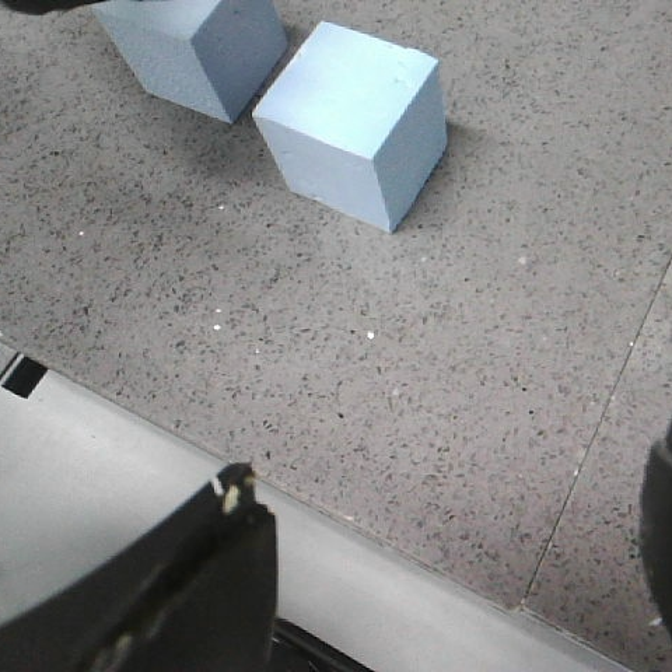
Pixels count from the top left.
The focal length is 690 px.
tool-frame move to the resting block at (350, 119) - 4 centimeters left, then 5 centimeters up, then 21 centimeters forward
